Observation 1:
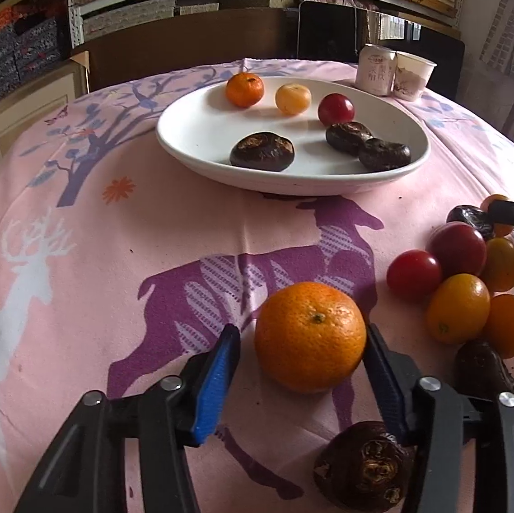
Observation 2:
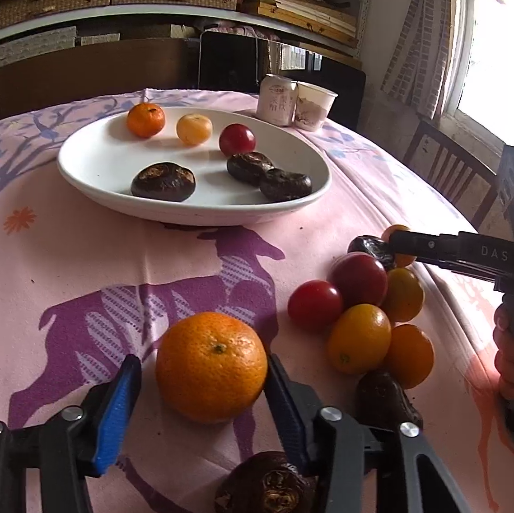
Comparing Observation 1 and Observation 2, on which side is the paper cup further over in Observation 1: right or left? right
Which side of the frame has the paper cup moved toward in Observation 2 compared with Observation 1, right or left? left
